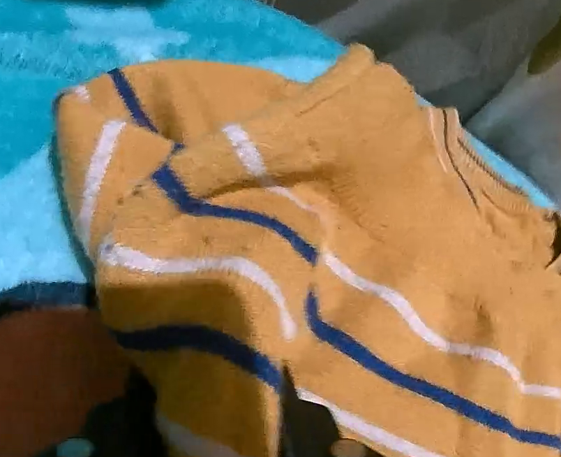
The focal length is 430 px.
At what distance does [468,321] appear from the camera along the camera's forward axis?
145 millimetres

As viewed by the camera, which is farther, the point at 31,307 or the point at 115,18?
the point at 115,18

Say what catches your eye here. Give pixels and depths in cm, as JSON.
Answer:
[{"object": "mustard striped sweater", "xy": [352, 278], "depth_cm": 14.1}]

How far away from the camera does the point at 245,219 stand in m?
0.11

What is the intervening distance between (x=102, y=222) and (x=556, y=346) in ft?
0.62

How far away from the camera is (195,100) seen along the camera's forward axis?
0.494ft

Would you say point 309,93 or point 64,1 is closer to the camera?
point 309,93

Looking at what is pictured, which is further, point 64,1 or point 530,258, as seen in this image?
point 530,258

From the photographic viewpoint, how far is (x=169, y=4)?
0.615ft

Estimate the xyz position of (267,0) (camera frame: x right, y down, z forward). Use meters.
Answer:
(-0.003, -0.150, 0.255)

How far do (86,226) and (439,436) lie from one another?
0.423 ft

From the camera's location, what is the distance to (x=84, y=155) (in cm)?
11.6

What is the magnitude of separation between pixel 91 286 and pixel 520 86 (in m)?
0.26

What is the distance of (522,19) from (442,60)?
0.07 metres

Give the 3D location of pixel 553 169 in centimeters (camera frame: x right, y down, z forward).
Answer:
(19.3, -4.3, 25.4)

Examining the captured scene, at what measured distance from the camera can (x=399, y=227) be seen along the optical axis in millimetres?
153

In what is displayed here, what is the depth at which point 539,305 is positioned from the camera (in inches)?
6.74

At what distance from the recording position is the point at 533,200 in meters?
0.25
